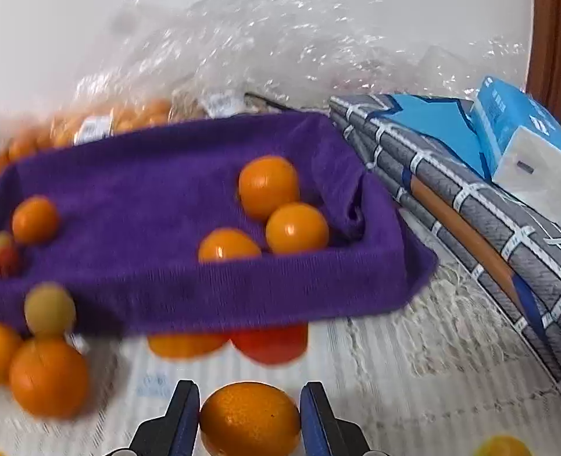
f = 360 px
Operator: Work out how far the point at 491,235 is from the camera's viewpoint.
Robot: About 17.7 centimeters.
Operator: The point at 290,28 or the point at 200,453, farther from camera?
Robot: Looks like the point at 290,28.
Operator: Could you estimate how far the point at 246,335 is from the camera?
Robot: Roughly 17.2 centimeters.
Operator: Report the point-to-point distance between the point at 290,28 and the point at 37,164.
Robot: It's about 33.0 centimeters.
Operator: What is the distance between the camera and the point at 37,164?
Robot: Somewhere near 30.7 centimeters.
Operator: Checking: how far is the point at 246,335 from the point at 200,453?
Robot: Estimated: 6.5 centimeters.
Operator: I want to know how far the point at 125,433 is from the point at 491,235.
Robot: Around 21.3 centimeters, point to point.
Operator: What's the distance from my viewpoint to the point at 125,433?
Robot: The camera is 12.7 centimeters from the point at 125,433.
